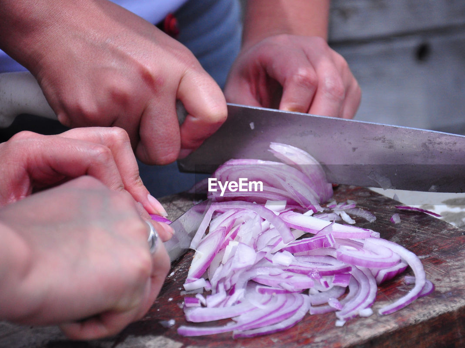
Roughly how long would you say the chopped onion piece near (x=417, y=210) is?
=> About 3.1 cm.
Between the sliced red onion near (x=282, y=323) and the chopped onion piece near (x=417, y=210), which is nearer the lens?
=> The nearer one is the sliced red onion.
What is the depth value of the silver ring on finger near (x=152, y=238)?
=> 31.1 cm from the camera.
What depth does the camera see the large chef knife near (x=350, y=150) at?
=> It's about 45.5 cm away.
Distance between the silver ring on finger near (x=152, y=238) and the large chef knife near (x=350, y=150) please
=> The distance is about 18.9 cm.
